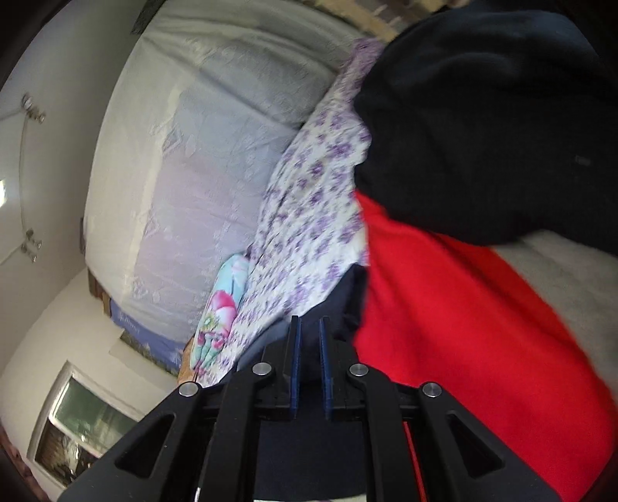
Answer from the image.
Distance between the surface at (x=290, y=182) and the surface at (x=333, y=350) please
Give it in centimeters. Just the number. 70.6
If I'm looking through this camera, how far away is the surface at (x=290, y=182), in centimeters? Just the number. 72.8
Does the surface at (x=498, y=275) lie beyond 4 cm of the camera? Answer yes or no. Yes
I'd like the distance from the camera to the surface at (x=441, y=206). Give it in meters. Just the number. 0.125
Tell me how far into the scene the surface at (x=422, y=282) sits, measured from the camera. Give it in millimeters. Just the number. 135
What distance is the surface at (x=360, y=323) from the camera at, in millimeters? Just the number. 175
